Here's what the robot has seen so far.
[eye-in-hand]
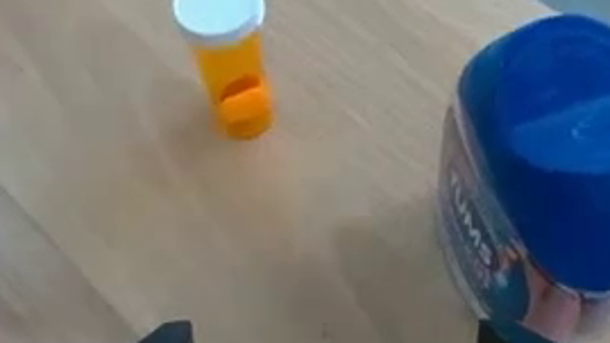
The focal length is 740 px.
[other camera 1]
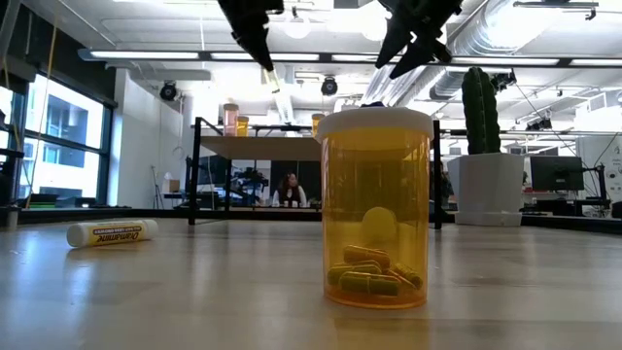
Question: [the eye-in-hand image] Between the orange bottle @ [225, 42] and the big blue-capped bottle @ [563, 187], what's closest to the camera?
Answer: the big blue-capped bottle

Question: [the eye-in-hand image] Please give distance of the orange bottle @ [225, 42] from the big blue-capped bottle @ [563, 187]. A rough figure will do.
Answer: roughly 108 mm

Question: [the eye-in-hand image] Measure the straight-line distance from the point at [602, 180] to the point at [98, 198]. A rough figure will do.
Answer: roughly 174 mm

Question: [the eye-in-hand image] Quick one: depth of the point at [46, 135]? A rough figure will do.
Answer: roughly 278 mm

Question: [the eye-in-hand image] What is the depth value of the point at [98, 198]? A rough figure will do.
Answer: roughly 262 mm

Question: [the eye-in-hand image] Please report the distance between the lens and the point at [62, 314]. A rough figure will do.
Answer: roughly 401 mm

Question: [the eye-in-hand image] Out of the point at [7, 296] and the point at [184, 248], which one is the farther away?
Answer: the point at [7, 296]

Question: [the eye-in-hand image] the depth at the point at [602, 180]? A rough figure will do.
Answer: roughly 154 mm

